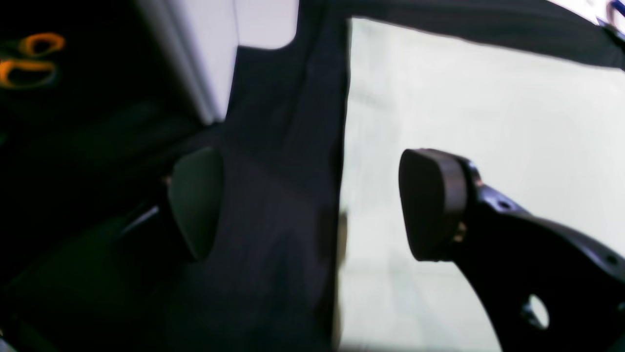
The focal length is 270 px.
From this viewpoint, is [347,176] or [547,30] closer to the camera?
[347,176]

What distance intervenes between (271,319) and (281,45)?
24.8 cm

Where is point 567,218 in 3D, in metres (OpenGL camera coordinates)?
(0.234, -0.037, -0.245)

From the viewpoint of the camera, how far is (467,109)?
0.274 m

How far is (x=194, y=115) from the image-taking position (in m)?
0.218

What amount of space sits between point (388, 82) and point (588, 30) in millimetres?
297

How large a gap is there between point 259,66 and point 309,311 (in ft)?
0.725

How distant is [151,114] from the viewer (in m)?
0.225

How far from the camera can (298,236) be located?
0.705 feet

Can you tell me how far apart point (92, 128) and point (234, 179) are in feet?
0.423

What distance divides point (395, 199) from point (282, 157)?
10.6cm

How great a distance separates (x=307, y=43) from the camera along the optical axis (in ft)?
0.886

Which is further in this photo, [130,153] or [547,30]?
[547,30]

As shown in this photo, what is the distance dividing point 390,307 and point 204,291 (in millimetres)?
142

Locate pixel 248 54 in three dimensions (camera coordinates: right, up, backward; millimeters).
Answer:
(-67, 121, -258)

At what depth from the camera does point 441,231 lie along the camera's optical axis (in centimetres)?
7.5

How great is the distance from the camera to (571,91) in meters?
0.294

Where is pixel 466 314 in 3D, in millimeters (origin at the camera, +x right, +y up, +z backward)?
(118, -107, -208)

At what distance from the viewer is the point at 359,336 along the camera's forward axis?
0.196 meters

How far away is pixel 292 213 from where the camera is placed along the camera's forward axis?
0.718 feet
